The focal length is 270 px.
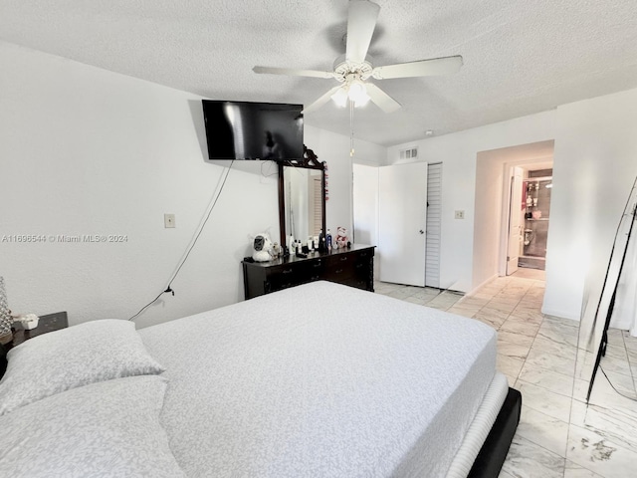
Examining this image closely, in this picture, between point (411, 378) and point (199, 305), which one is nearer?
point (411, 378)

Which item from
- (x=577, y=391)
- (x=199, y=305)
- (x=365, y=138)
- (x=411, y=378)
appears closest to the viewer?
(x=411, y=378)

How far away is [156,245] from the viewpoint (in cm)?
221

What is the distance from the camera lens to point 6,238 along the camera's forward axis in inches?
64.9

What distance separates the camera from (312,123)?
10.4 feet

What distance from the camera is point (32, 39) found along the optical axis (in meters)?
1.59

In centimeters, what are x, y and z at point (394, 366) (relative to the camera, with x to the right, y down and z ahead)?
(29, 49, 104)

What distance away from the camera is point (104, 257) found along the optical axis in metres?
1.97

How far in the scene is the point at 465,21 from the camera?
147 centimetres

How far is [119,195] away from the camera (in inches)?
79.1

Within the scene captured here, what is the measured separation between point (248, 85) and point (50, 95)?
128 cm

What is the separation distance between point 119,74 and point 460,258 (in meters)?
4.16

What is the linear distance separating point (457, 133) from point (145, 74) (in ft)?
11.7

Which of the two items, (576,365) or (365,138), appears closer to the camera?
(576,365)

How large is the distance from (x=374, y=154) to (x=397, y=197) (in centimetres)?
75

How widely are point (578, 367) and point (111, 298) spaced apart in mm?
3560

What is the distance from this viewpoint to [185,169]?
232cm

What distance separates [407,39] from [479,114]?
1811mm

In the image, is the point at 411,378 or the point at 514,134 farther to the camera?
the point at 514,134

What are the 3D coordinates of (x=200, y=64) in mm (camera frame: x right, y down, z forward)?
(-814, -1206, 1871)

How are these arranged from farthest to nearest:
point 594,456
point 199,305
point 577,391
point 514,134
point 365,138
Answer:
point 365,138 > point 514,134 > point 199,305 > point 577,391 > point 594,456

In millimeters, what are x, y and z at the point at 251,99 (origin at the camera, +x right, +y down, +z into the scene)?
(-611, -1271, 2465)

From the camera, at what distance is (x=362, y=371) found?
39.8 inches
